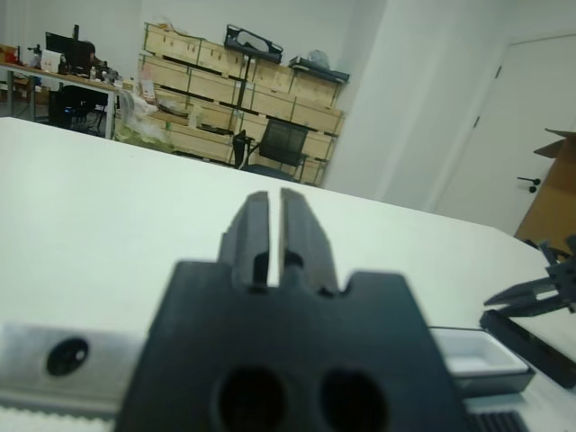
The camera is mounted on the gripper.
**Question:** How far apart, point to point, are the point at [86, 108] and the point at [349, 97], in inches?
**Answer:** 110.2

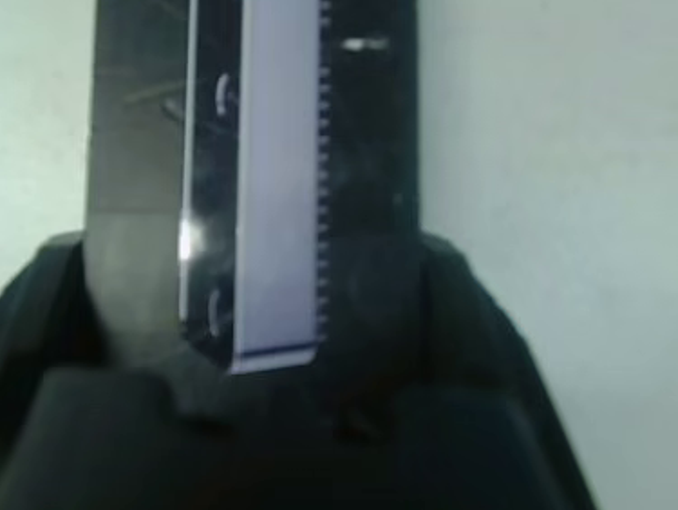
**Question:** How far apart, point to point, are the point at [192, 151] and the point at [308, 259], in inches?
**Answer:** 1.1

